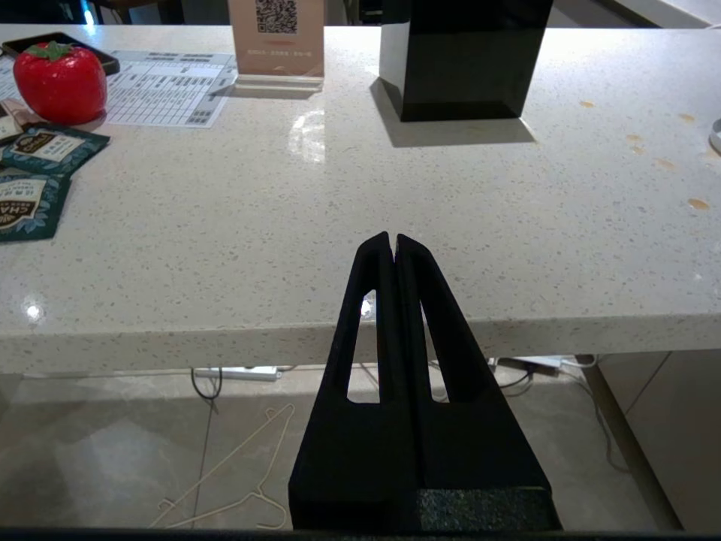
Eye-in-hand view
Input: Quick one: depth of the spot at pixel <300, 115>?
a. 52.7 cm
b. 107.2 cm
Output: a
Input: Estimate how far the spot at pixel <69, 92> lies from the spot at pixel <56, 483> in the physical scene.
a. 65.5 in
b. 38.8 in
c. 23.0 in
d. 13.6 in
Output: b
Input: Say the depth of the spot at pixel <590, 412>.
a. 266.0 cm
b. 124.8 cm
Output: b
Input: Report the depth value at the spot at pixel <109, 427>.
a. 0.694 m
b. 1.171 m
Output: b
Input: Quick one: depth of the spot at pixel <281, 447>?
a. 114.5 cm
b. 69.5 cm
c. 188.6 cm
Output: a
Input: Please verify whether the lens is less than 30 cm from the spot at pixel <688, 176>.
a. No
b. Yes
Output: a
